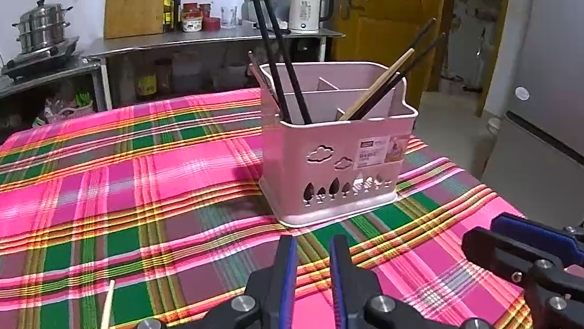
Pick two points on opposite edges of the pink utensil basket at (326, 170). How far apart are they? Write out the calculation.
Actual size ~ 17.7 cm
Opposite edges: (333, 62), (342, 218)
Size in the image = sqrt((342 - 333)**2 + (218 - 62)**2) = 156 px
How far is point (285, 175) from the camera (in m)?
0.285
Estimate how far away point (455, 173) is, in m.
0.417
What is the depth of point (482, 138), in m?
2.359
